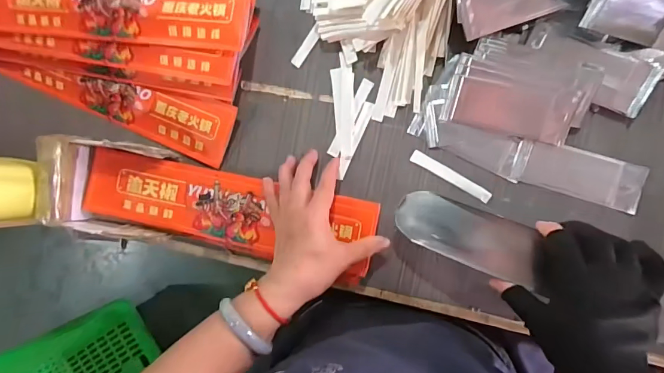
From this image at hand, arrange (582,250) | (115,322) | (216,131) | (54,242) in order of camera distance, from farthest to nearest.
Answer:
1. (54,242)
2. (115,322)
3. (216,131)
4. (582,250)

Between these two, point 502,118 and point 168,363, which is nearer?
point 168,363

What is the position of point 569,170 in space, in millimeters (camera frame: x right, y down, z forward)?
(244, -17, 422)

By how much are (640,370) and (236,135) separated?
0.43m

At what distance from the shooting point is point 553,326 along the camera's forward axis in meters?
0.34

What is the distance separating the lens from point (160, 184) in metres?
0.48

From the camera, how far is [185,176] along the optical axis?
18.69 inches

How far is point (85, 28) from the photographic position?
47.6 cm

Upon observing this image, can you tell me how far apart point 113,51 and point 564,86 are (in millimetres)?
489

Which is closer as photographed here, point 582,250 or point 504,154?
point 582,250

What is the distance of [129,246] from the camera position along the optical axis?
124.2 cm

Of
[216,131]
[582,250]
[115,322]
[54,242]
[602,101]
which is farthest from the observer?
[54,242]

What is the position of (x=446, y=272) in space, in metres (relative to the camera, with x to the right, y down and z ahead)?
(0.124, 0.093, 0.445)

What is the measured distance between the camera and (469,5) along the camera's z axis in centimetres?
39.7

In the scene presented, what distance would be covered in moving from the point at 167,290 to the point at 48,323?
463mm

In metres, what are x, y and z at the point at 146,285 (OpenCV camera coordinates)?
(-0.535, 0.286, 1.191)

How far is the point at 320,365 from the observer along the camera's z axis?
0.31 m

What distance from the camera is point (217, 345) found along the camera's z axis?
0.37 m

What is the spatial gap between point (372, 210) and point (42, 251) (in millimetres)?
1342

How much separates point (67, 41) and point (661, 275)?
0.64 m

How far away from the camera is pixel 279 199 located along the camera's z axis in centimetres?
43.8

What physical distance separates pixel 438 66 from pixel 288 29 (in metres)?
0.17

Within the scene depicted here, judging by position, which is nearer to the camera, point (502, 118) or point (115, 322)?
point (502, 118)
